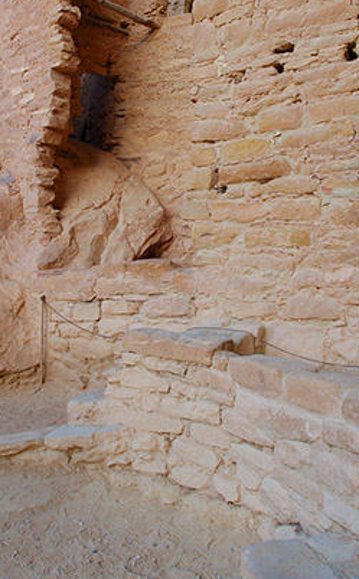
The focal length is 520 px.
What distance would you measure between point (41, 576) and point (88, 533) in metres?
0.40

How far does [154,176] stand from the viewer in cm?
765

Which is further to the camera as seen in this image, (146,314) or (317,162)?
(146,314)

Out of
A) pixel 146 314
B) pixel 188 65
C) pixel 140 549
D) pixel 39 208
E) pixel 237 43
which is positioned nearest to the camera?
pixel 140 549

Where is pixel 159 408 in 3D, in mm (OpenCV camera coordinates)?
(-126, 751, 3405)

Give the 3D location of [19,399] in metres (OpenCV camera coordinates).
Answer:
(-1.59, 1.09, 5.37)

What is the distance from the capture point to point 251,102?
3653 mm

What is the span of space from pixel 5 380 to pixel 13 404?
0.42m

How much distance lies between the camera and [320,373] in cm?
260

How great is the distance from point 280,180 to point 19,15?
16.6 ft

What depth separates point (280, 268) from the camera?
3.51 metres

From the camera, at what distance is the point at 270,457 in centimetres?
271

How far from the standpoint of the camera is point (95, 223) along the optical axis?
6.25 metres

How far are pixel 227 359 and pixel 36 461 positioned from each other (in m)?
1.70

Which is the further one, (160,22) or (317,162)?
(160,22)

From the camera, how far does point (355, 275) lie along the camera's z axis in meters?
3.17

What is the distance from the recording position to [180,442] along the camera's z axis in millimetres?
3276

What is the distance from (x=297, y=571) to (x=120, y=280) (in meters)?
3.82

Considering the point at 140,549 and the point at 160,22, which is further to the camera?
the point at 160,22

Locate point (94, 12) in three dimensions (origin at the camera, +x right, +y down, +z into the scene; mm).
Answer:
(-1337, -4349, 7796)

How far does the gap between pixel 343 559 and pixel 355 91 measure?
103 inches

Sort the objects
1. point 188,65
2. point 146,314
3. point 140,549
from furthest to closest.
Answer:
point 188,65, point 146,314, point 140,549

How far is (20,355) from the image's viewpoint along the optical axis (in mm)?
5674
